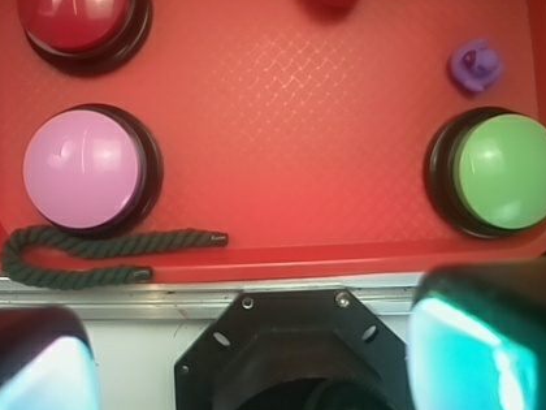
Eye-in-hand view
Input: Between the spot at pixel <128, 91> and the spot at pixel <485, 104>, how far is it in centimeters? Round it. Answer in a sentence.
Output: The vector from the spot at pixel <485, 104> to the spot at pixel <128, 91> has a length of 25 cm.
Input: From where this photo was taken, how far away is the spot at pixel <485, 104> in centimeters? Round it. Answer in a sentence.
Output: Measured from the camera, the spot at pixel <485, 104> is 29 cm away.
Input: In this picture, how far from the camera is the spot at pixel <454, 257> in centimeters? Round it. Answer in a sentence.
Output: The estimated depth of the spot at pixel <454, 257> from the camera is 29 cm.
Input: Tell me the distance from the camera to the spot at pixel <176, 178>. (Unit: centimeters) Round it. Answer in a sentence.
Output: The z-distance from the camera to the spot at pixel <176, 178> is 28 cm.
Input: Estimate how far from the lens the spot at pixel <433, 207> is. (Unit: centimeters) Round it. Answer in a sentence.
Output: The distance between the lens and the spot at pixel <433, 207> is 29 cm.
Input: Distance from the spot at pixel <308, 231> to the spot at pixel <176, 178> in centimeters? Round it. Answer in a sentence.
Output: The actual distance between the spot at pixel <176, 178> and the spot at pixel <308, 231> is close to 9 cm.
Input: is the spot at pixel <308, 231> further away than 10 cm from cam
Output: Yes.
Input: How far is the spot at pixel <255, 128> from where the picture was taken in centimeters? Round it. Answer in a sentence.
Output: The estimated depth of the spot at pixel <255, 128> from the camera is 29 cm.
